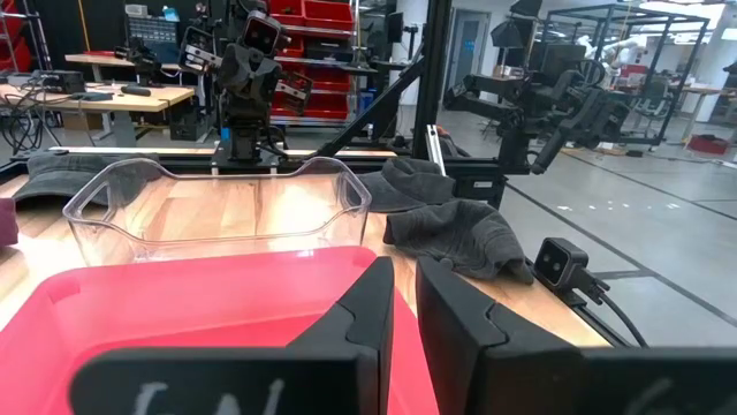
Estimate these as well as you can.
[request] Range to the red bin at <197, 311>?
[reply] about 30.9 cm
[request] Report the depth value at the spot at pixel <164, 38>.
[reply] about 356.6 cm
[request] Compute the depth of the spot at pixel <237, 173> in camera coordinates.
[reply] about 71.6 cm
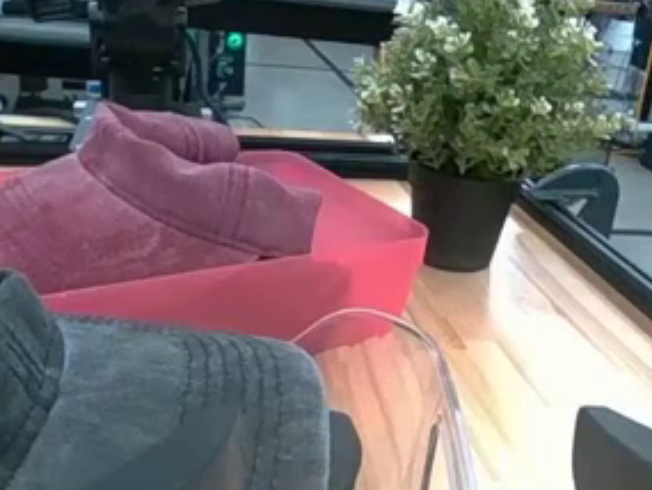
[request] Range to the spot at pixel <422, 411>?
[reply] about 39.8 cm
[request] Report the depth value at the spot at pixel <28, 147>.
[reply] about 70.7 cm
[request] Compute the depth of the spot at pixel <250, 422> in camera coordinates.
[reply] about 20.4 cm
